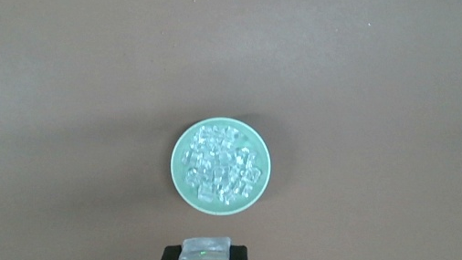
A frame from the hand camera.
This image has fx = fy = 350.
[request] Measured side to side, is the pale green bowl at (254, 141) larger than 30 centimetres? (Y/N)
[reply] N
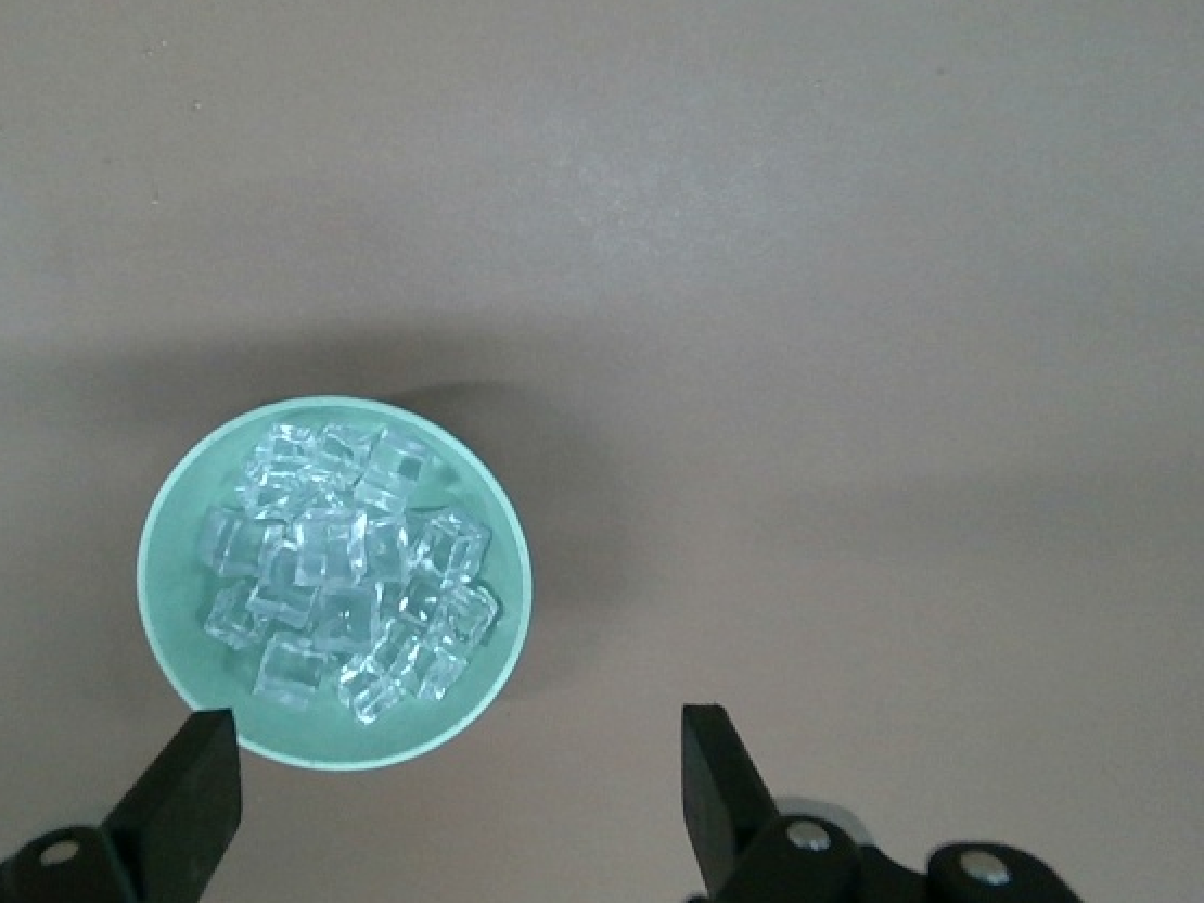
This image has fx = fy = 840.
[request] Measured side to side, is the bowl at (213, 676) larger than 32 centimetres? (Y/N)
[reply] N
